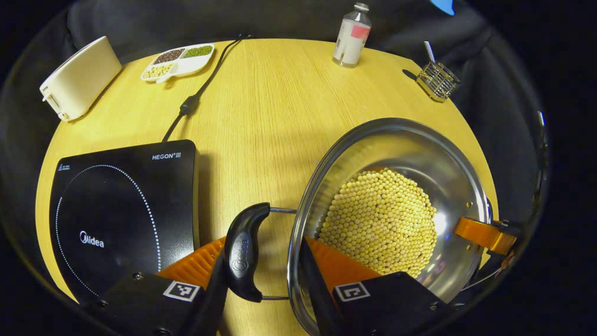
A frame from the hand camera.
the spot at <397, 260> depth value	7 in.
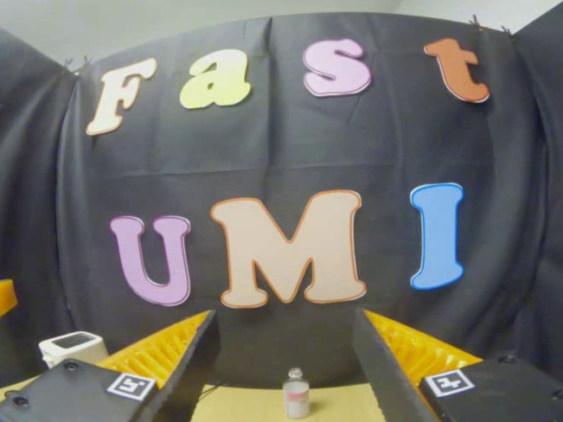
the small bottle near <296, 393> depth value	19 in.
